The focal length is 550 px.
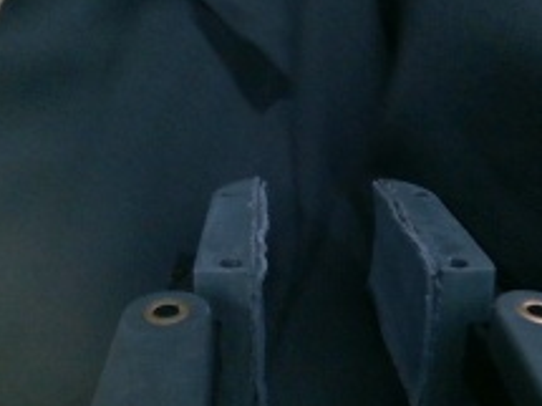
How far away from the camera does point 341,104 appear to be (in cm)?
14.7

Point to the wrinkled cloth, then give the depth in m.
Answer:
(495,79), 0.133 m

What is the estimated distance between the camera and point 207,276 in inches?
2.95

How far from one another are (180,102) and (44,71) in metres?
0.040

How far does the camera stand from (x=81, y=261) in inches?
4.89

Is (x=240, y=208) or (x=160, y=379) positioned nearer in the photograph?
(x=160, y=379)

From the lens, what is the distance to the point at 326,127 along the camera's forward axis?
0.144m

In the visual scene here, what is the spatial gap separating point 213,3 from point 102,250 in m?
0.083

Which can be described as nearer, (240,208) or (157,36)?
(240,208)

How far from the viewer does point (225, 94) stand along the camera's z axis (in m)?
0.152

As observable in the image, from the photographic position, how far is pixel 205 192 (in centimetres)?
13.3

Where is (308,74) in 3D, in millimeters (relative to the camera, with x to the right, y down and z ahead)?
(11, -36, 152)

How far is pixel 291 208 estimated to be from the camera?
131 millimetres

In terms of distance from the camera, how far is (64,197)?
0.132 meters

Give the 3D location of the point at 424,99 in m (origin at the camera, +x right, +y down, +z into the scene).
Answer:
(0.039, -0.026, 0.139)

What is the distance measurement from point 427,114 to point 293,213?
0.043 meters

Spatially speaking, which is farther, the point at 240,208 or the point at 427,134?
the point at 427,134
